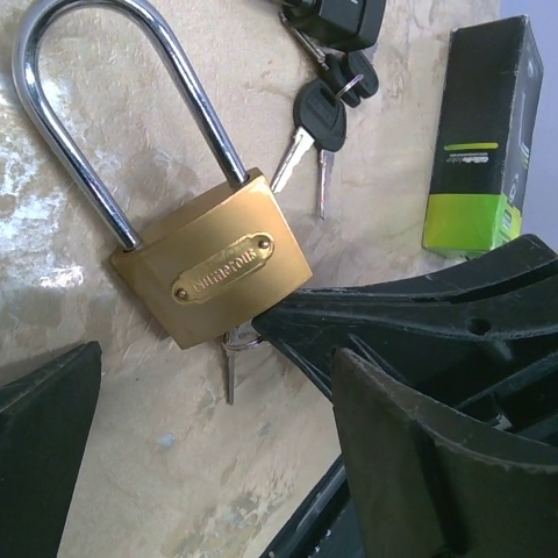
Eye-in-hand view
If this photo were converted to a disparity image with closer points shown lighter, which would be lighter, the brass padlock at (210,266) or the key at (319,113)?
The brass padlock
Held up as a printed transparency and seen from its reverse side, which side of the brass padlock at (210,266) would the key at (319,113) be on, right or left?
Left
